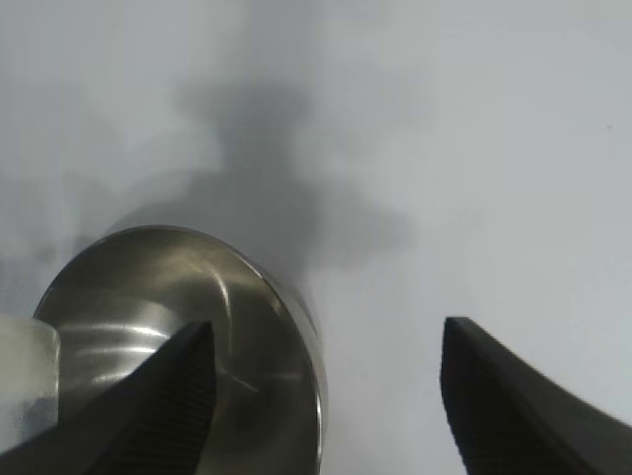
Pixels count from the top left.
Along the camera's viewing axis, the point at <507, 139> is 0.331 m out.
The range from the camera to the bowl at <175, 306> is 0.373 m.
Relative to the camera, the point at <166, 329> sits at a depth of 0.374 m.
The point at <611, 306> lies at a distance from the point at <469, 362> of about 0.247 m.
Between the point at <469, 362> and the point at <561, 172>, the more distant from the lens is the point at <561, 172>.
